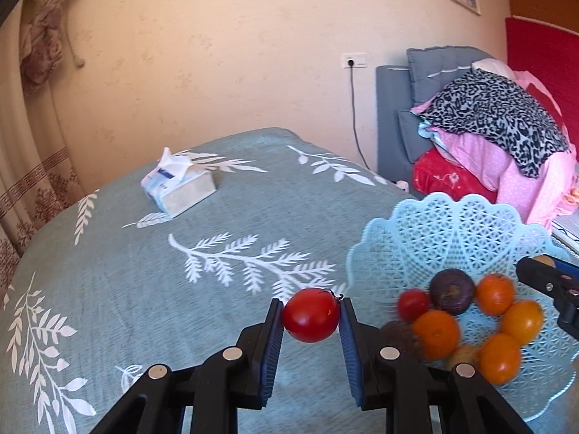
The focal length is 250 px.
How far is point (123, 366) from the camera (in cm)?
17.3
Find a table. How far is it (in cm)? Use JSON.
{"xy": [150, 258], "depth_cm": 28.8}
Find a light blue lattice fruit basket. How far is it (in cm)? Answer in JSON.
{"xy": [457, 233], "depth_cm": 23.1}
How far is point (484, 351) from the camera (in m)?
0.139
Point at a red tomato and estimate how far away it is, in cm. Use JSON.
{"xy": [310, 315], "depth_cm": 11.0}
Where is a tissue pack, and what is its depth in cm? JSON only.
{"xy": [178, 184], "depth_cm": 33.6}
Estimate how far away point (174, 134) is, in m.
0.949
